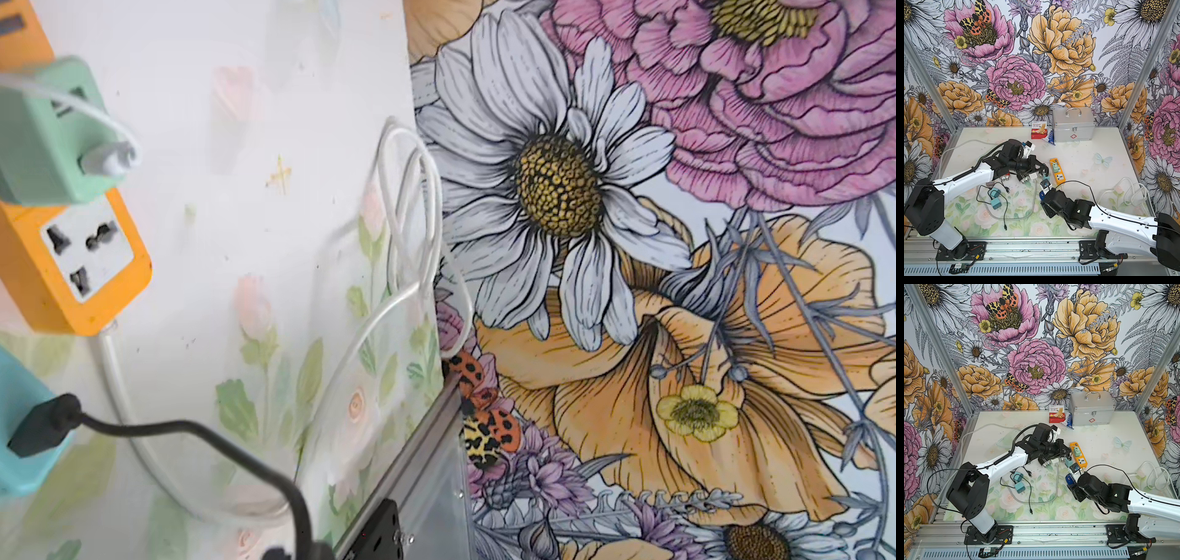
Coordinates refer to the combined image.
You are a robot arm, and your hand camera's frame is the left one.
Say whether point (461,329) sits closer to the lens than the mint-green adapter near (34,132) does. no
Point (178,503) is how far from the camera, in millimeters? It's 289 mm away.
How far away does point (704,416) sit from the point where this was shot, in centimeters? That's 66.9 cm.
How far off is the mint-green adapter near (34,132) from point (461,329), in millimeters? Looks like 590 mm.
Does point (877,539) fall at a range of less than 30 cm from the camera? no
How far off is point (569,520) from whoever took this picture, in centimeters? Around 76.0 cm.
